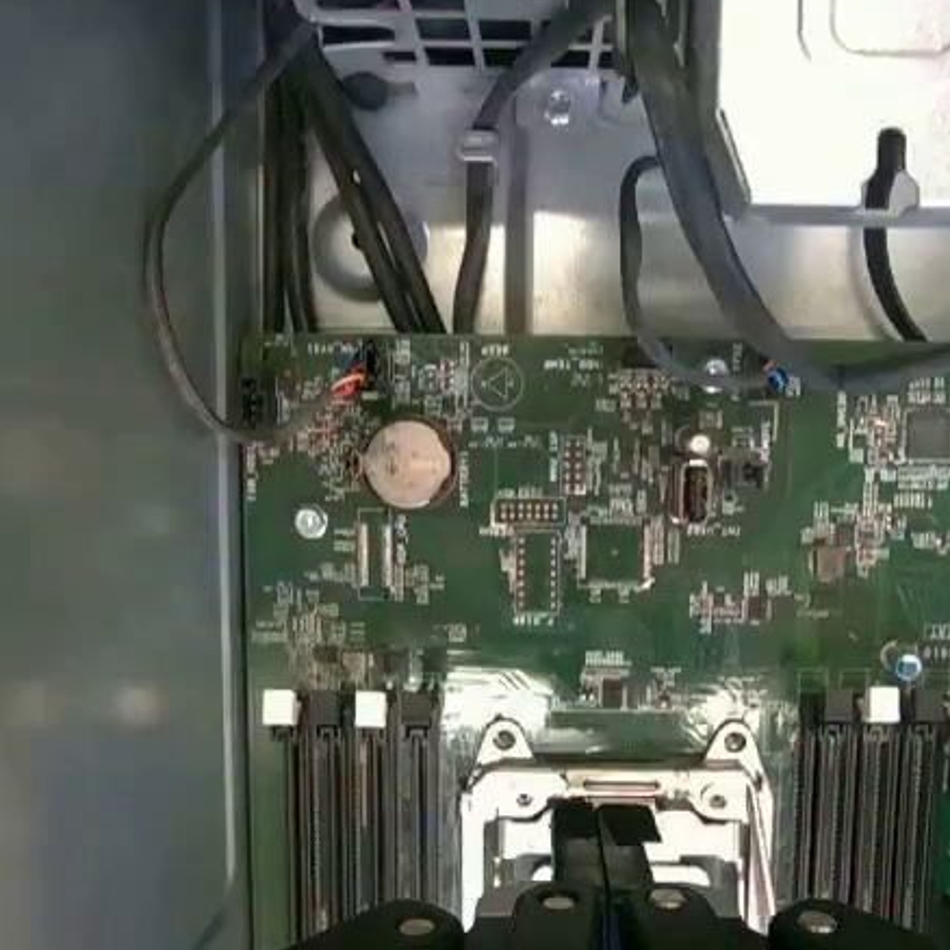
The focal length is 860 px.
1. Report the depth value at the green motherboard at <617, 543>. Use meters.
Approx. 0.207 meters
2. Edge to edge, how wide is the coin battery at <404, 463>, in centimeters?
Approx. 2.2 centimeters
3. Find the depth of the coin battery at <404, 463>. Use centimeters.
Approx. 19.9 centimeters
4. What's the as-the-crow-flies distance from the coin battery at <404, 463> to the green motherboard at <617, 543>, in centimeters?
Approx. 5.4 centimeters
